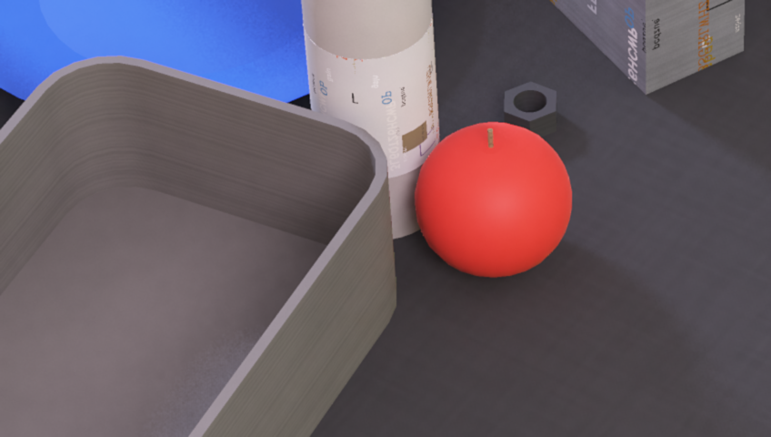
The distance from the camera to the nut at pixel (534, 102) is 6 feet.
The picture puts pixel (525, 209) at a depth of 5 feet.
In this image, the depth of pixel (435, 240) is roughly 5 feet.
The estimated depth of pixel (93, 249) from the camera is 5 feet.
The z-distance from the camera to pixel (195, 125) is 5 feet.
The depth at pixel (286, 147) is 5 feet.
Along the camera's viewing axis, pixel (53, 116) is 5 feet out.
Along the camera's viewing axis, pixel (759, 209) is 5 feet out.
